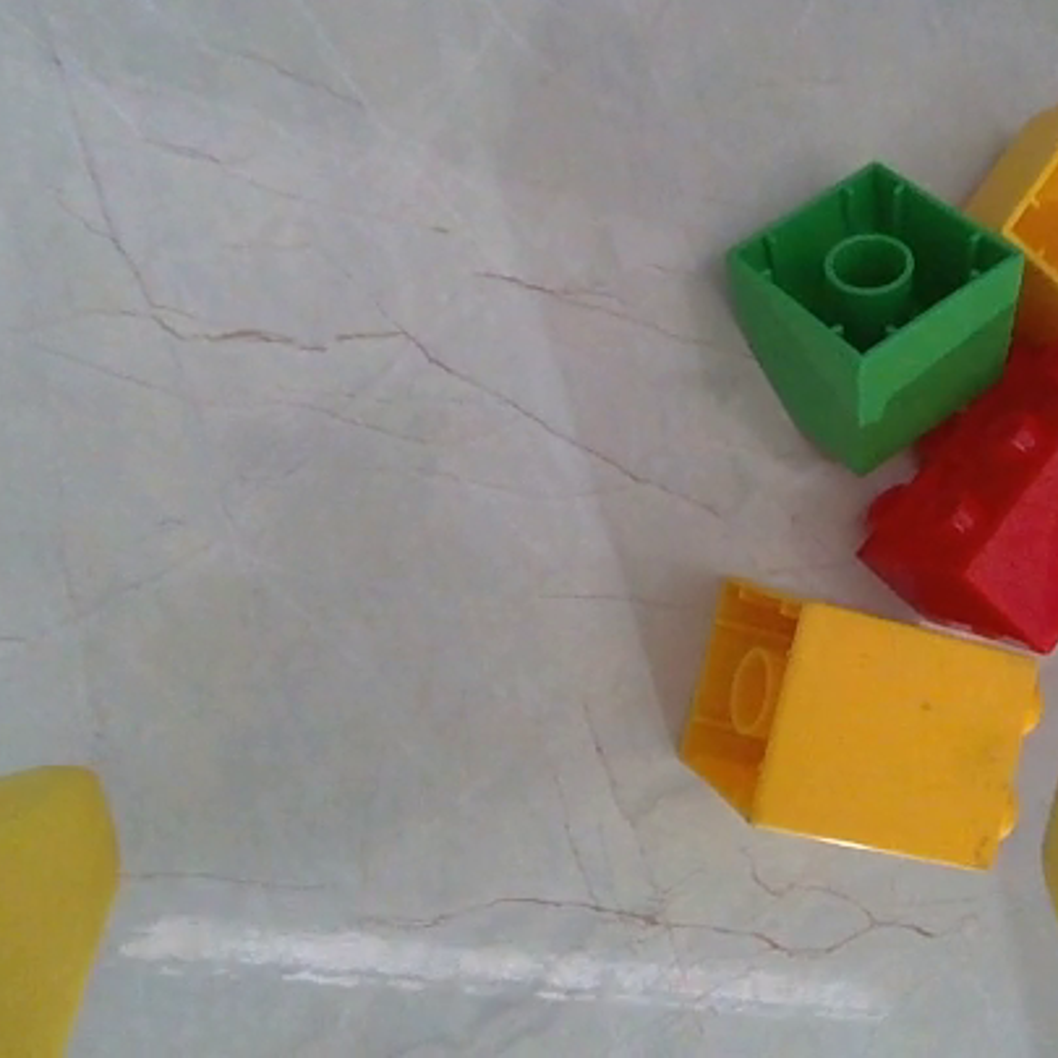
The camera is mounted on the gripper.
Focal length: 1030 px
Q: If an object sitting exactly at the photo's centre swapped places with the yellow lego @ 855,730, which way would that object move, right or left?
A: Right
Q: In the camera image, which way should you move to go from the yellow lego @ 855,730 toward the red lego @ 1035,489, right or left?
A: Right
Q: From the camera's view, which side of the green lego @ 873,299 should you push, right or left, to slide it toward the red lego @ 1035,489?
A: Left
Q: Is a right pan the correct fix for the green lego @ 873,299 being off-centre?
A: Yes
